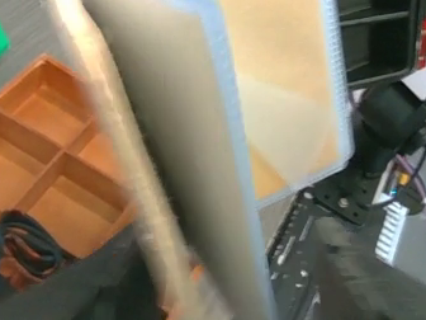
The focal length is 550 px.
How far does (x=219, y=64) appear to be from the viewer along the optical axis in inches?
3.29

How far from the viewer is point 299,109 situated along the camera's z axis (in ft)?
0.524

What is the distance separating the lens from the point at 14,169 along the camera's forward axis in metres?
0.554

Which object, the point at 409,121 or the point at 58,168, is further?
the point at 409,121

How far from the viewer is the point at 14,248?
44.0 cm

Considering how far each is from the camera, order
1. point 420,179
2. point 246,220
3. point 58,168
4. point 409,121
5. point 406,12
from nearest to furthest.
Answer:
point 246,220 → point 406,12 → point 58,168 → point 409,121 → point 420,179

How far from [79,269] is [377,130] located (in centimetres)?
56.0

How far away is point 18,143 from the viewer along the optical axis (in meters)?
0.560

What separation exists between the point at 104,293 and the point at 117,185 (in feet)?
1.488

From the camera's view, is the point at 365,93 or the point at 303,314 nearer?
the point at 303,314

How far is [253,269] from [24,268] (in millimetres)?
360

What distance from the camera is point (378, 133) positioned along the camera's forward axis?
0.617 metres

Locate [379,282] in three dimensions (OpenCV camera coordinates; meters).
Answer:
(0.029, 0.021, 0.093)

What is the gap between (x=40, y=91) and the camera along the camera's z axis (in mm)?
612

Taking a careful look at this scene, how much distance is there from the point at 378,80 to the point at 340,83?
45 mm

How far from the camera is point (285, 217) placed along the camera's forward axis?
62.4 cm

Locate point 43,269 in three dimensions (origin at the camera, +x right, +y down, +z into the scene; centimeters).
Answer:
(-13.4, 8.7, 44.5)

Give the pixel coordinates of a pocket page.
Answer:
(214, 178)
